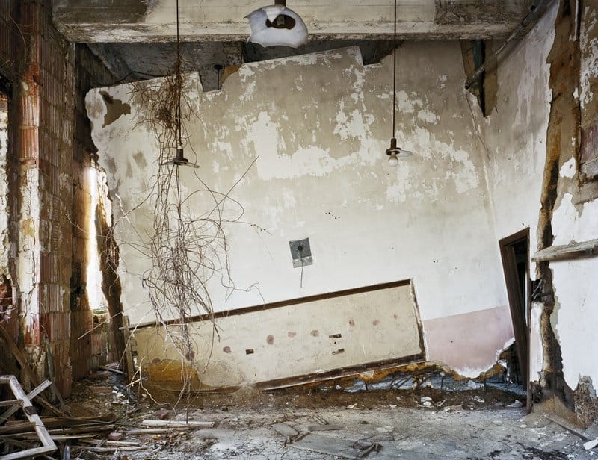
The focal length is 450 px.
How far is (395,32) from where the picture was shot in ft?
13.5

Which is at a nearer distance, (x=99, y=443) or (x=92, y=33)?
(x=99, y=443)

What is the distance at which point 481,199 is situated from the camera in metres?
5.15

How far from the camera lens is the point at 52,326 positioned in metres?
4.09

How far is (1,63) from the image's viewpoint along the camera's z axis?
149 inches

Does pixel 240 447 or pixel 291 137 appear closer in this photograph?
pixel 240 447

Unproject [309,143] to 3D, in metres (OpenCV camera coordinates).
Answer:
(0.11, -0.98, 5.14)

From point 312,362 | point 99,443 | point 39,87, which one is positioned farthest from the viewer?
point 312,362

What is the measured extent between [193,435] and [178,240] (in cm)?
206

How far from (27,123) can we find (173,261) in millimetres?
1852

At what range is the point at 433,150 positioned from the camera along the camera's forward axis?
5195 millimetres

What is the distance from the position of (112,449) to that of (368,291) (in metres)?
2.89

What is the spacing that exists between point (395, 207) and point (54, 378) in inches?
149

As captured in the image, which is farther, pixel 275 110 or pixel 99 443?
pixel 275 110

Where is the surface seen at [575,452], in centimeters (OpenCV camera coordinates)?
(186, 149, 304)

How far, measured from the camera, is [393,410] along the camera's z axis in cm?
447

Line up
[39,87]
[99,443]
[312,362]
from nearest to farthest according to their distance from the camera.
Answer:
[99,443], [39,87], [312,362]

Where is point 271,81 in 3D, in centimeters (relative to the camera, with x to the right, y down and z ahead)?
(-31, -171, 518)

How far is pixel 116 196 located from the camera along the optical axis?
16.7 feet

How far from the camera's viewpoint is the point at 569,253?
3359mm

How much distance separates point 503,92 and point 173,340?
4.35m

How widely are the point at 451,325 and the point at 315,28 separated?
3427 millimetres

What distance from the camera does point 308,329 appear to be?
4949 mm
